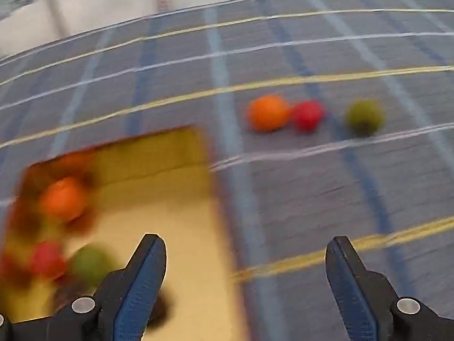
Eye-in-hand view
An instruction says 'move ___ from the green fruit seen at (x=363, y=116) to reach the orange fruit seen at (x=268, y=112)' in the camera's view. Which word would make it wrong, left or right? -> right
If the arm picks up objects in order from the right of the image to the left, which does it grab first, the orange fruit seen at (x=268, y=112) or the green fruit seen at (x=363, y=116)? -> the green fruit
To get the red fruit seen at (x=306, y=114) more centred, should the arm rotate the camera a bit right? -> yes
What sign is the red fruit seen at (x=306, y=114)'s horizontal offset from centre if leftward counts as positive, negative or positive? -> negative
